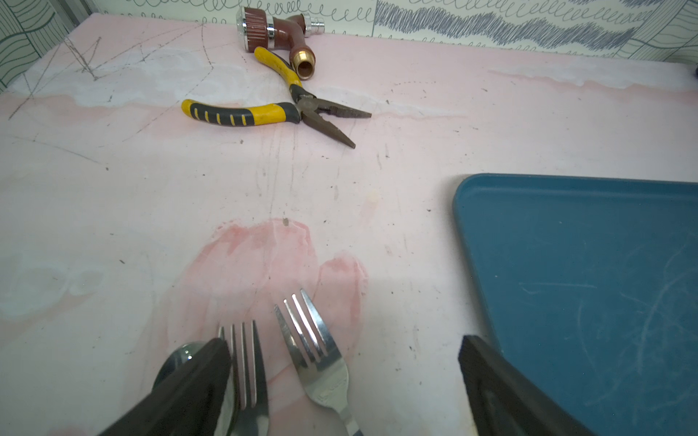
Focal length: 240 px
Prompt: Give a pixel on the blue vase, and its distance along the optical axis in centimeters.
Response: I can't answer that: there isn't a blue vase in the photo.

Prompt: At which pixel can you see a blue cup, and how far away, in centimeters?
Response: I can't tell, because I don't see any blue cup.

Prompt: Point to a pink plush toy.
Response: I can't spot any pink plush toy.

